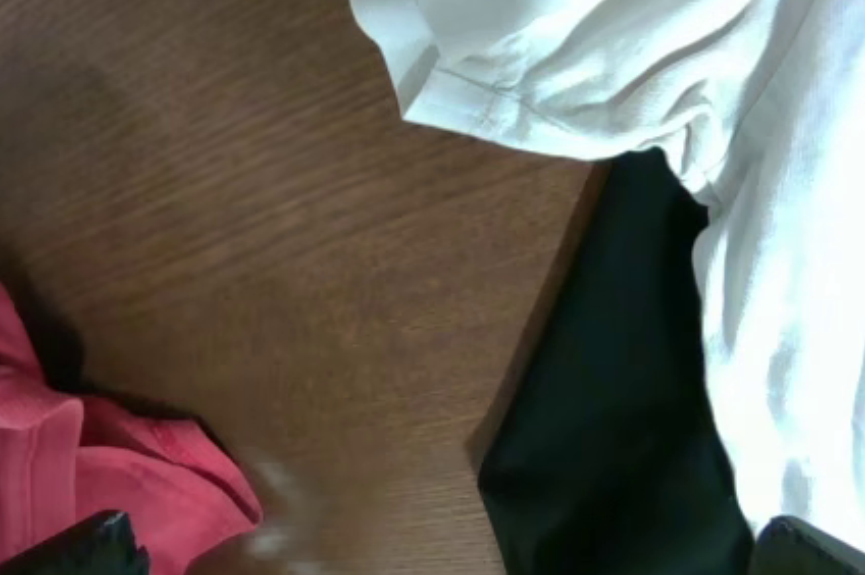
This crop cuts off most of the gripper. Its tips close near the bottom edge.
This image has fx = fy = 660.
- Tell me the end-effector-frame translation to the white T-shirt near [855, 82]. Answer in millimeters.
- 79mm to the right, 58mm up and 62mm forward
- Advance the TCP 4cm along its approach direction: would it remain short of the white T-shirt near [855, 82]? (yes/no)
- yes
